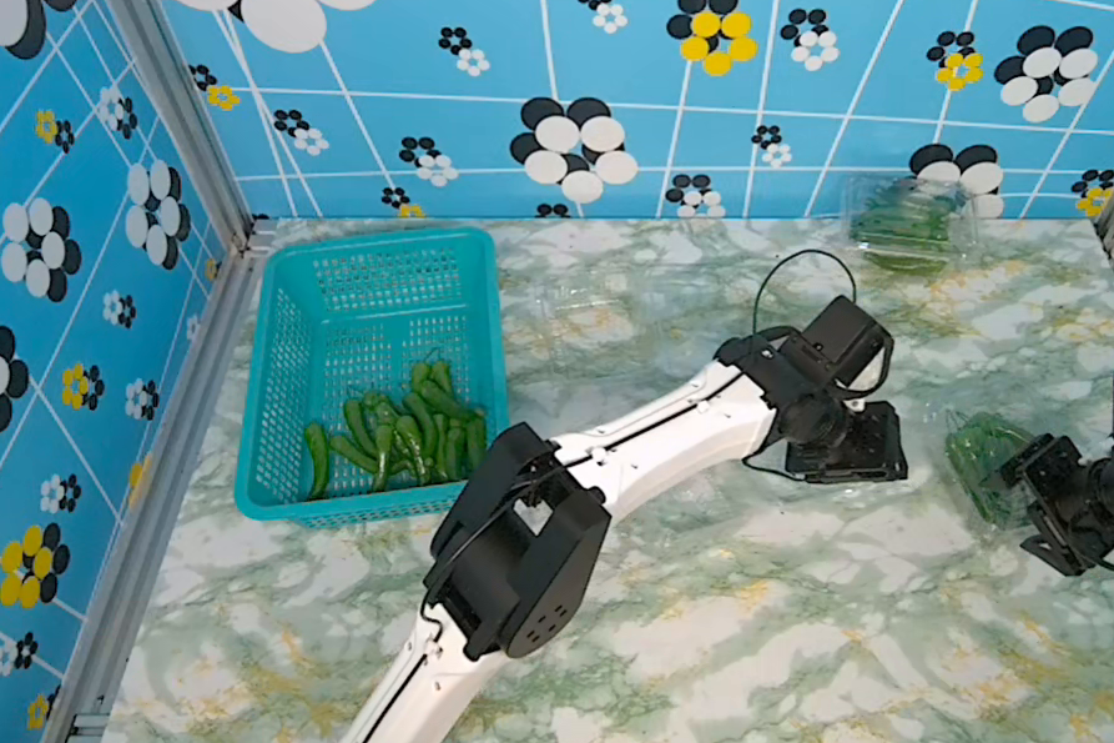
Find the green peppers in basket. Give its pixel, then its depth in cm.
(378, 435), 96.8 cm
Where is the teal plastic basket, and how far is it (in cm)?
(369, 344), 111.2 cm
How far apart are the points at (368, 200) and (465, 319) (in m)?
0.248
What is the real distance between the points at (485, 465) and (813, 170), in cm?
76.1
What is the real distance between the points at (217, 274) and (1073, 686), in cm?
110.9
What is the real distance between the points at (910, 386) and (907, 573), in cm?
22.8
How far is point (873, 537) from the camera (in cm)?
94.7
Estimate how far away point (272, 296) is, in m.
1.029
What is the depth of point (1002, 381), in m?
1.079
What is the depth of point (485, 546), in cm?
59.3
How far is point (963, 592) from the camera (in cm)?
91.1
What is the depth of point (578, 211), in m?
1.253
